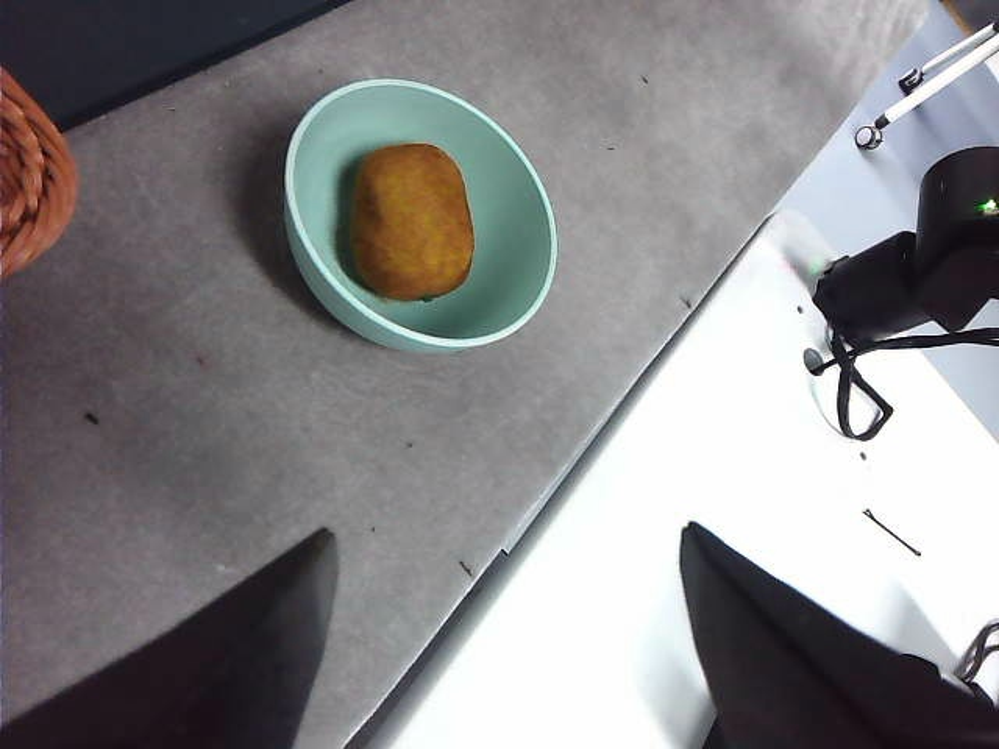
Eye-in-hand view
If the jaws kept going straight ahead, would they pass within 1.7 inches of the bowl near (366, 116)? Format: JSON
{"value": false}
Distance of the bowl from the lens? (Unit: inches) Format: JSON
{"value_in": 12.2}
